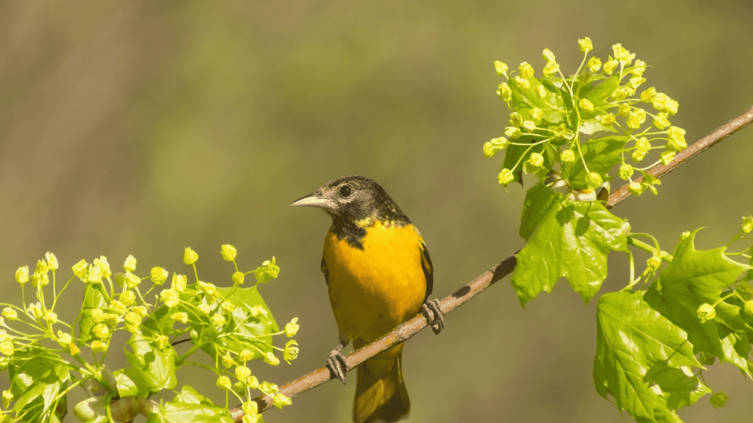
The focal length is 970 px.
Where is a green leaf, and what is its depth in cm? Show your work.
Pixel: (565, 244)
Edges: (516, 292), (602, 206)
Apparent size = √((602 − 516)² + (292 − 206)²) = 122 px
Physical size ≈ 5.2 cm
Distance from the camera = focal length × physical size ÷ apparent size = 970 × 5.2 ÷ 122 = 41.3 cm
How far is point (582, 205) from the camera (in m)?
0.419
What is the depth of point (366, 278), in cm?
61.4
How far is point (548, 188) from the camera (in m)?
0.424
